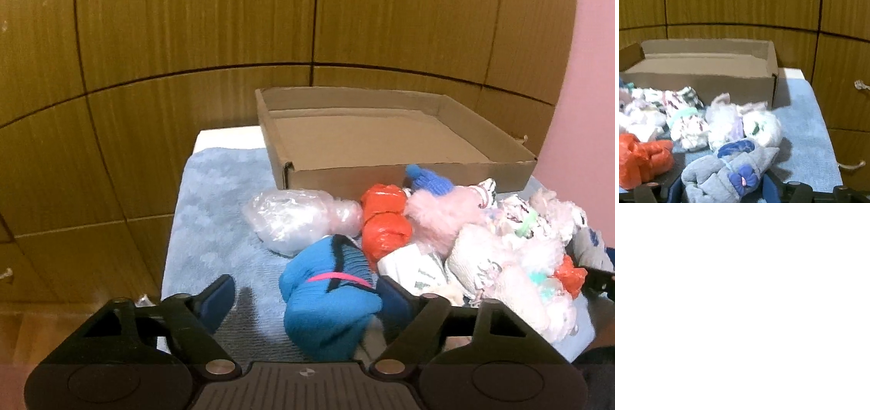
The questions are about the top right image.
Question: What's the camera's distance to the spot at pixel (695, 36), in centimeters? Reply in plain English.
Answer: That's 55.1 centimeters.

Question: How far would I have to move to get from the spot at pixel (663, 91) to the spot at pixel (855, 18) in a straight line, in centimeters? Reply in plain English.
Answer: Around 46.4 centimeters.

Question: How far is the spot at pixel (666, 98) from me, looking through this camera, in centimeters? Reply in plain English.
Answer: I'd estimate 27.0 centimeters.

Question: How far back from the lens is the spot at pixel (689, 88), in centimeters? Reply in plain English.
Answer: The spot at pixel (689, 88) sits about 28.6 centimeters away.

Question: Say the depth of the spot at pixel (635, 9). Give it in centimeters. Reply in plain English.
Answer: It's about 52.5 centimeters away.

